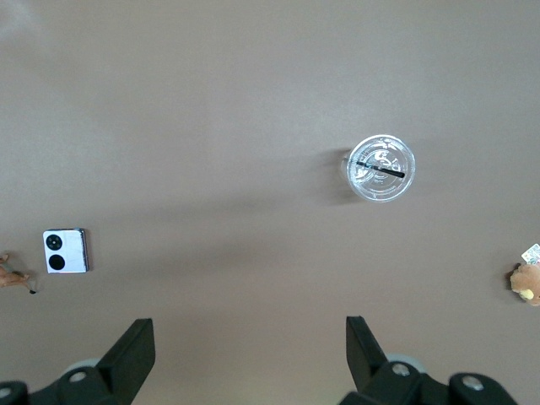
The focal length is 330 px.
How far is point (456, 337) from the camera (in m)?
0.650
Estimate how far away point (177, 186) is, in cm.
61.7
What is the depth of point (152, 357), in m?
0.147
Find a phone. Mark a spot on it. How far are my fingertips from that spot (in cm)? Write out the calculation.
Where the fingertips would meet: at (250, 322), depth: about 16.4 cm
Phone: at (66, 256), depth: about 62.4 cm
Ahead = object depth - fingertip depth = 62.4 - 16.4 = 46.0 cm
Right of the fingertips: about -38.6 cm
Down from the fingertips: about 4.3 cm
Distance = sqrt(ahead^2 + right^2 + down^2) = sqrt(46.0^2 + (-38.6)^2 + 4.3^2) = 60.2 cm
